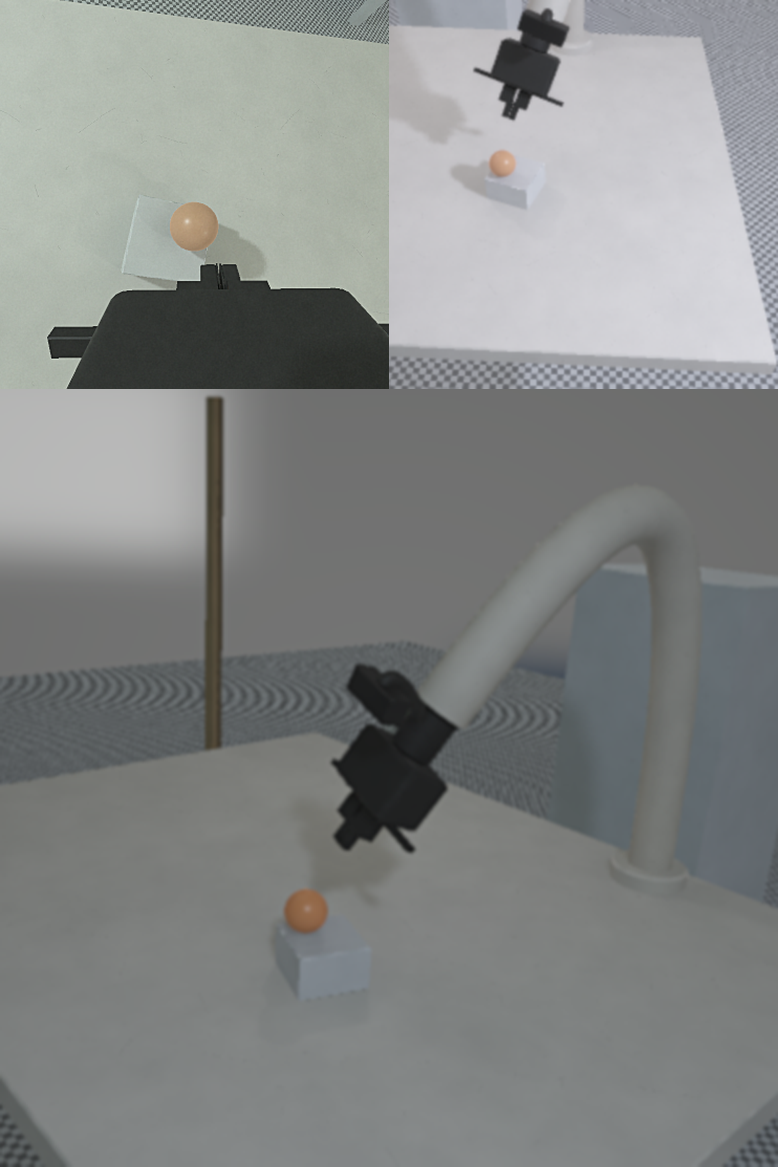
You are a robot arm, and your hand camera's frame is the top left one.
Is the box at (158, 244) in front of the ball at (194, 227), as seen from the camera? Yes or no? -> No.
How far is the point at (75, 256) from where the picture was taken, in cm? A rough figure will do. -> 23 centimeters.
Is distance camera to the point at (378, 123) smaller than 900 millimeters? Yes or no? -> Yes.
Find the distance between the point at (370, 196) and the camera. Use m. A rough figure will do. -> 0.35 meters.
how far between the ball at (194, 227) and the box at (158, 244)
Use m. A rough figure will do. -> 0.05 meters.
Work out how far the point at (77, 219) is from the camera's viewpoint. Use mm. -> 240 millimeters.
